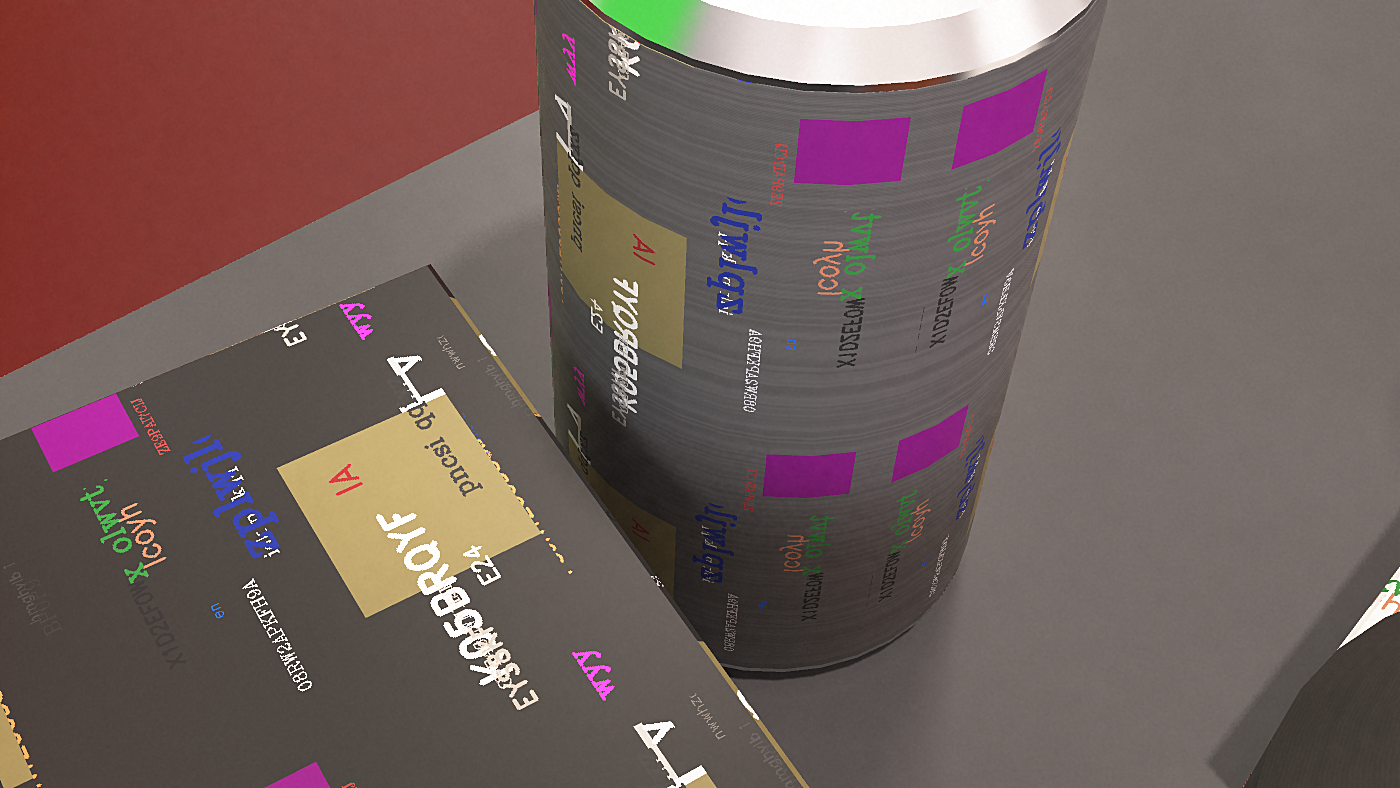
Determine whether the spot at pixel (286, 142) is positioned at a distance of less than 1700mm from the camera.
Yes.
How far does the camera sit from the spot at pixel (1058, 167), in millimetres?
211mm.
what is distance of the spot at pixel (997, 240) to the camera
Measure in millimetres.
206mm.
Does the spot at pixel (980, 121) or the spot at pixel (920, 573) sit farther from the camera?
The spot at pixel (920, 573).
